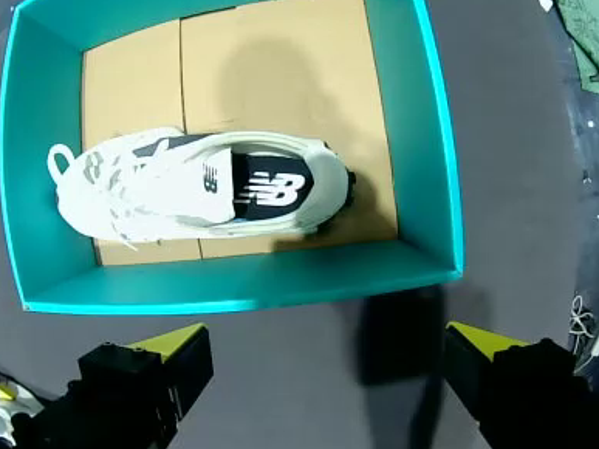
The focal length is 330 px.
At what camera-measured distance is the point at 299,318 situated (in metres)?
0.35

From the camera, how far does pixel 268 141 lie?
236 millimetres

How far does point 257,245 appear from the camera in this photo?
0.34m

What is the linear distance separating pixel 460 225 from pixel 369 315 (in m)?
0.19

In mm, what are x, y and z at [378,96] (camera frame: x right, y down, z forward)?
(81, -133, 317)

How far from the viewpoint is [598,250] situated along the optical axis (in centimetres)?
110.3

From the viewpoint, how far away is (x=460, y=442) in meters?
0.38

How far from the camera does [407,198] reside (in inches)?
11.32

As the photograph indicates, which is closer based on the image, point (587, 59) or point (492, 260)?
point (492, 260)

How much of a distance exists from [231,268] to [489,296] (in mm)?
302

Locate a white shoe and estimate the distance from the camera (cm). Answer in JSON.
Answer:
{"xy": [197, 183], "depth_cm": 23.9}

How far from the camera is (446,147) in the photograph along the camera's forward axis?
0.19 metres

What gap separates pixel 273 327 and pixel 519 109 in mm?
395

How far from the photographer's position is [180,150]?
9.25 inches

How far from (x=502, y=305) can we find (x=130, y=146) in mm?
450

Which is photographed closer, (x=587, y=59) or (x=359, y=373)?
(x=359, y=373)

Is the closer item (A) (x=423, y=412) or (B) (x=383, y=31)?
(B) (x=383, y=31)

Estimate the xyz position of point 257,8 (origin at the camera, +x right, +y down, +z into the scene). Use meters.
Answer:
(-0.051, -0.238, 0.306)
